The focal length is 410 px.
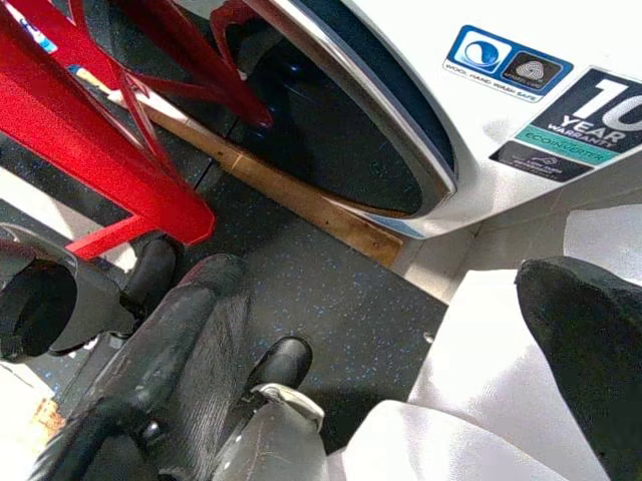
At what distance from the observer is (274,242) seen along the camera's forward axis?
2.132 feet

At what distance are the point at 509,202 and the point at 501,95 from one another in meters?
0.14

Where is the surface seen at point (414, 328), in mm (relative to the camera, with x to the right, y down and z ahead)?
(146, 142, 629)

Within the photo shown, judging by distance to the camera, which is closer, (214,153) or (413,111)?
(413,111)

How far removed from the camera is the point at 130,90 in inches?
23.93

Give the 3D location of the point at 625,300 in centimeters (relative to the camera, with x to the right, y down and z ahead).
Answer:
(5.1, 1.1, 6.7)

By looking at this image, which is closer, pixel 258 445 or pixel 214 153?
pixel 258 445

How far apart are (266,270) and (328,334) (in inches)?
5.51

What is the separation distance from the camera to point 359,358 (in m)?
0.63

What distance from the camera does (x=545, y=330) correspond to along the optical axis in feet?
0.30

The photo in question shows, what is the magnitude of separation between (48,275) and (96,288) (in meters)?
0.09

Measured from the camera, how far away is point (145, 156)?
0.46m

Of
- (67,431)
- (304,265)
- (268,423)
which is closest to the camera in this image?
(67,431)

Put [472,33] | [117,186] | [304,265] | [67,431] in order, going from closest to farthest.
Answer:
1. [67,431]
2. [472,33]
3. [117,186]
4. [304,265]

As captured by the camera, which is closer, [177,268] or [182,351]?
[182,351]

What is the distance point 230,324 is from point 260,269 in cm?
57.3

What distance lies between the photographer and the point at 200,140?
0.72 metres

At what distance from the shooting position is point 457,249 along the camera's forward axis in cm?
77.2

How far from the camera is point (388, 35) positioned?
0.610ft

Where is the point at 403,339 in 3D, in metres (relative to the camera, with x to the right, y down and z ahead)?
(0.128, 0.159, 0.628)

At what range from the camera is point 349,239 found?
27.54 inches

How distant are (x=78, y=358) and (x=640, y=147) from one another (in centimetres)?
72.8
